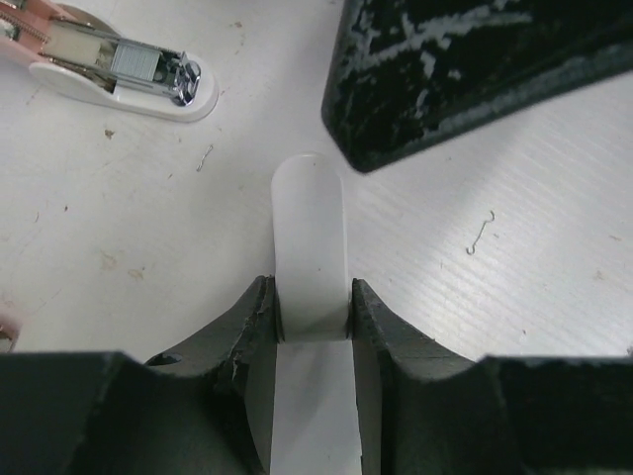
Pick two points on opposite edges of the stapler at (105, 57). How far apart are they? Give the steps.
True size ≈ 3.0 cm
Edge pixels: (88, 101), (116, 30)
Size in pixels = √((116 − 88)² + (101 − 30)²) = 76 px
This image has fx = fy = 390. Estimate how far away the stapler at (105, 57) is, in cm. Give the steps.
Distance from the camera = focal length × true size / size in pixels = 390 × 3.0 / 76 = 15.4 cm
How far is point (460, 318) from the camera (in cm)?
15.7
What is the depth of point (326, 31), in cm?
16.9
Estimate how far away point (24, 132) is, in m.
0.16
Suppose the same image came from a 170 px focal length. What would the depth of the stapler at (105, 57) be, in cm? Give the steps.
Distance from the camera = focal length × true size / size in pixels = 170 × 3.0 / 76 = 6.7 cm
